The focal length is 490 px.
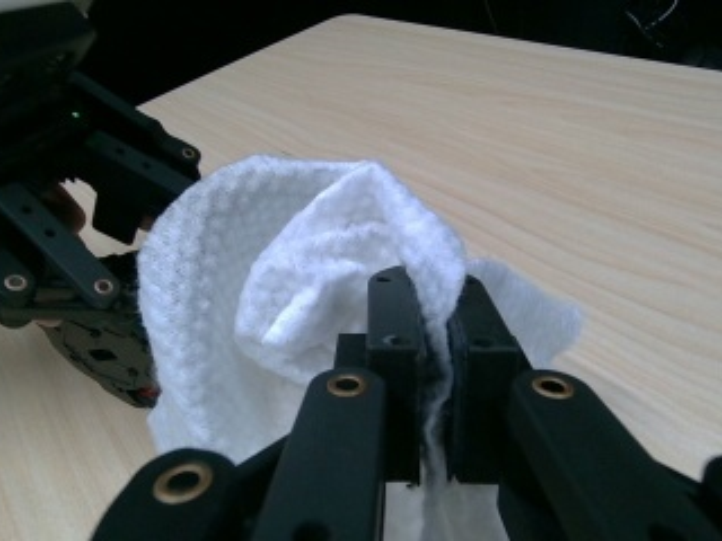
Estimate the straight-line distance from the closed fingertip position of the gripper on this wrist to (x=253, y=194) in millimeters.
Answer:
46

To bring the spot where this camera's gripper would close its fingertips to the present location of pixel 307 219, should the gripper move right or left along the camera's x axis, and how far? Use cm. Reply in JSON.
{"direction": "left", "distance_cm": 2.5}

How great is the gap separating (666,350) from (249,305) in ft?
0.576

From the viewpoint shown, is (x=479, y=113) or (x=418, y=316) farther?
(x=479, y=113)

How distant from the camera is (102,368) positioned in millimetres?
207

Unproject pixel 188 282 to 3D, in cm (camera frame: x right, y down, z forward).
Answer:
(-3.7, 0.3, 10.6)

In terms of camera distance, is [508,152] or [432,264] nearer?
[432,264]

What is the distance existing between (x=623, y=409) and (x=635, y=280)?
0.232ft

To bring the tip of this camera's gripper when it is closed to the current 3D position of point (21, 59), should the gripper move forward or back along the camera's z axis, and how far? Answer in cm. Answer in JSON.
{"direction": "forward", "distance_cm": 3.2}

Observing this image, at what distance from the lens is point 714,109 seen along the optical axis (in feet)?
1.049

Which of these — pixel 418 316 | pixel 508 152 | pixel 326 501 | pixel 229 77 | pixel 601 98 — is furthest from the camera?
pixel 229 77

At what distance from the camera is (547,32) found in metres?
1.489

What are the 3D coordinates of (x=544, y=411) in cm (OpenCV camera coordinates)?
(2.4, 1.8, 6.3)

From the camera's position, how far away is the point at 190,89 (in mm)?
516

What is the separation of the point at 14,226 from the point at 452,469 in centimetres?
14.7

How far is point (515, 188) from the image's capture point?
0.294 meters

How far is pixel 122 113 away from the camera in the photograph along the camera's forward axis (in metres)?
0.189

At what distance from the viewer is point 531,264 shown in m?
0.247

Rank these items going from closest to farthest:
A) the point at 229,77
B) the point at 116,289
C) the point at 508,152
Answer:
the point at 116,289
the point at 508,152
the point at 229,77

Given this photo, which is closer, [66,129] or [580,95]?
[66,129]

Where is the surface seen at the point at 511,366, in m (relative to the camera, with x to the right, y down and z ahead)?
(0.023, 0.015, 0.074)

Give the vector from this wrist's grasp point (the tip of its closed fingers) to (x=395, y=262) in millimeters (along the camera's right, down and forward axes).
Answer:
(-3, -8, 6)

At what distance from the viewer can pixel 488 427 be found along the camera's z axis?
3.01 inches

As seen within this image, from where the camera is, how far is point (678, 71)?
0.367m

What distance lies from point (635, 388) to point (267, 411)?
0.147 meters

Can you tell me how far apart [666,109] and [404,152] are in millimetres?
181

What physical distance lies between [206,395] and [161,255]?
0.104 feet
